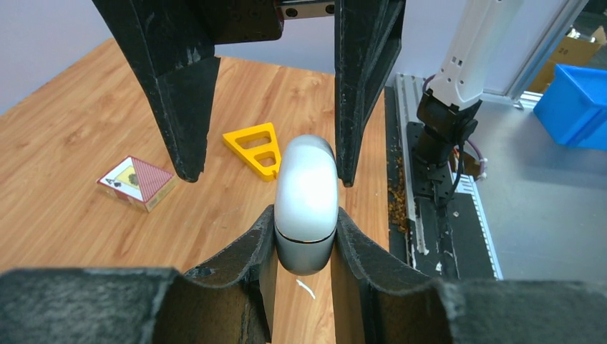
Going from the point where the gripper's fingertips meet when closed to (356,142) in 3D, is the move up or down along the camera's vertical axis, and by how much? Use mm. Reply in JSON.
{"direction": "up", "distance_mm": 30}

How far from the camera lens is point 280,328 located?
0.364 metres

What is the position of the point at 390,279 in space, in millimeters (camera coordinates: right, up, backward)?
(18, -24, -70)

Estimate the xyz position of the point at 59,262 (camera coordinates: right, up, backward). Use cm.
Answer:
(-31.7, -11.2, -38.9)

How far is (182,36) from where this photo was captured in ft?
0.441

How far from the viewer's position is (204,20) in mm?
150

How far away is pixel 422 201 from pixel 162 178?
42.0 centimetres

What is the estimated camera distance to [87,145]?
0.528 meters

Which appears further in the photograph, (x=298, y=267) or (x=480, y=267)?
(x=480, y=267)

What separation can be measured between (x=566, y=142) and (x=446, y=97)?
39.6 cm

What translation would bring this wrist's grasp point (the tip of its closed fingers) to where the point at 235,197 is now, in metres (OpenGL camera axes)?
(-0.115, -0.018, -0.337)

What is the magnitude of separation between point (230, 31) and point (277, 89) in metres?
0.559

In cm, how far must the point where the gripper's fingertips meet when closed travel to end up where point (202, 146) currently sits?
5.8

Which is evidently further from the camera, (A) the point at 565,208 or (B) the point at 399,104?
(B) the point at 399,104

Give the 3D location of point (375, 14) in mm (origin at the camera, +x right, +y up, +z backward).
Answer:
(21, 50, -97)

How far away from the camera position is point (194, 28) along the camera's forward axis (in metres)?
0.145

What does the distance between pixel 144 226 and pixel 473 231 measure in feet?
1.621

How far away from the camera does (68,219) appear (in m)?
0.431

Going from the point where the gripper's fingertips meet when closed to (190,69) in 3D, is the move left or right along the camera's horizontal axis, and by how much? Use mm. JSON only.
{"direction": "left", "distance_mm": 52}

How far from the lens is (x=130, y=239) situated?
0.421 meters

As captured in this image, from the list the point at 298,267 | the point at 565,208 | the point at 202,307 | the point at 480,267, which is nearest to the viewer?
the point at 202,307

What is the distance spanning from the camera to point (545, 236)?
494mm

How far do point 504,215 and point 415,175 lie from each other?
158mm

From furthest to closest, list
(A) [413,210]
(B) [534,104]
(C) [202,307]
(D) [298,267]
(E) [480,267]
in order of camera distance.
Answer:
1. (B) [534,104]
2. (A) [413,210]
3. (E) [480,267]
4. (D) [298,267]
5. (C) [202,307]

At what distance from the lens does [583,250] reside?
48.4 centimetres

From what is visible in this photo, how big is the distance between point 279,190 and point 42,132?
0.632 m

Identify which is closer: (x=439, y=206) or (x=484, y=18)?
(x=484, y=18)
